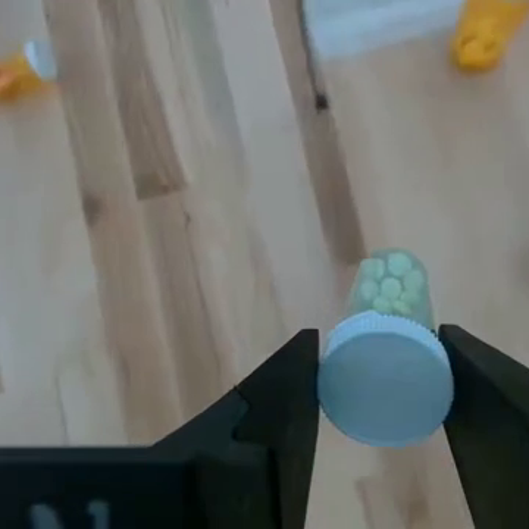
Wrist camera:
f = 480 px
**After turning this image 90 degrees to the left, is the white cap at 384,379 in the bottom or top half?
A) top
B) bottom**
A)

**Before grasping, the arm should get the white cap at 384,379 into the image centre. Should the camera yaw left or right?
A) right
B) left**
A)

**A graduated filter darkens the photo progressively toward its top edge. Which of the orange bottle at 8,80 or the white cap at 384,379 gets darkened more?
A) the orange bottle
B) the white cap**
A)

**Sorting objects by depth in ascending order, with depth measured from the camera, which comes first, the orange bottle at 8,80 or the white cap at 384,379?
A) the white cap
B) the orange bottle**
A)

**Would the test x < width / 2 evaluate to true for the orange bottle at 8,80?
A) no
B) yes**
B)

